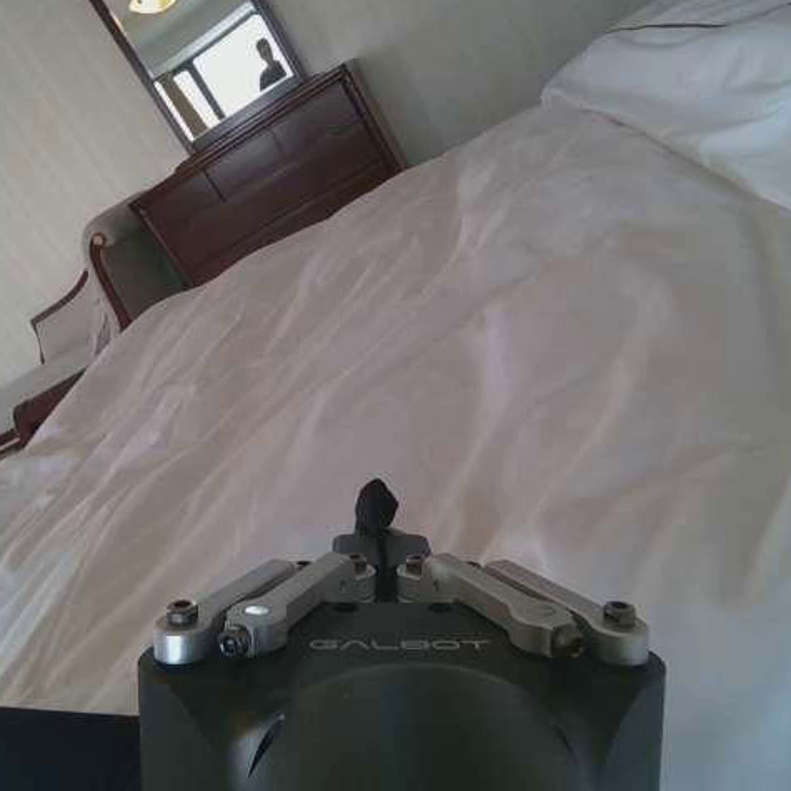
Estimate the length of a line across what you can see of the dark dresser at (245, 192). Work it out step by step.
Actual size ≈ 111.7 cm
Edges: (163, 245), (371, 113)
Apparent size = √((371 − 163)² + (245 − 113)²) = 246 px
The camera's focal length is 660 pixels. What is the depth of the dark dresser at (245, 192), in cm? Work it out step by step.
Distance = focal length × actual size ÷ apparent size = 660 × 111.7 ÷ 246 = 299.7 cm
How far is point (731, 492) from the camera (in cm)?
29.0
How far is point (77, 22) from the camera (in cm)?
302.3
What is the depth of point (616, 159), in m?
0.707
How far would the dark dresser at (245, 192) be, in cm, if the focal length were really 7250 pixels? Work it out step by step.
Distance = focal length × actual size ÷ apparent size = 7250 × 111.7 ÷ 246 = 3292.0 cm
